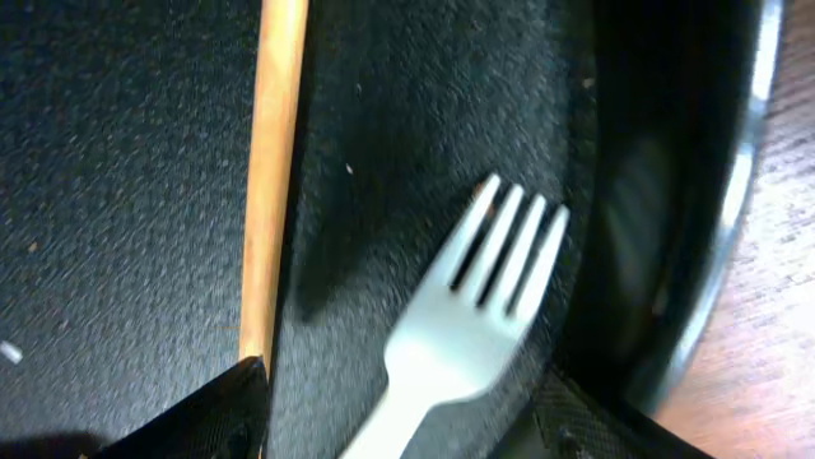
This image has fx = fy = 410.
In this image, how far are the gripper's fingertips from the wooden stick at (271, 179) (centimeters)?
Answer:
5.3 cm
gripper to the white plastic fork at (476, 287): go left or go right?
Answer:
right
How far does the hand need to go straight ahead to be even with the white plastic fork at (476, 287) (centimeters)?
Answer:
0.5 cm
How far up or down in the gripper frame must the TCP shift to be aligned with the white plastic fork at (476, 287) (centimeters)?
Answer:
2.2 cm up
